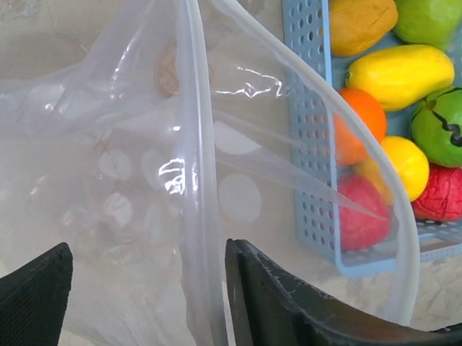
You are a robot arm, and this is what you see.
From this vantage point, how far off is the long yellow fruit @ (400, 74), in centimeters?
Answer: 37.3 cm.
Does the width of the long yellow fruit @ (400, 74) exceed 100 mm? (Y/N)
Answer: N
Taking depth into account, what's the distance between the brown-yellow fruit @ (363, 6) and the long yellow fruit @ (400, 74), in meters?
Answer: That's roughly 0.075 m.
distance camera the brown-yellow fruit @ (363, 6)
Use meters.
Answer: Maybe 0.356 m.
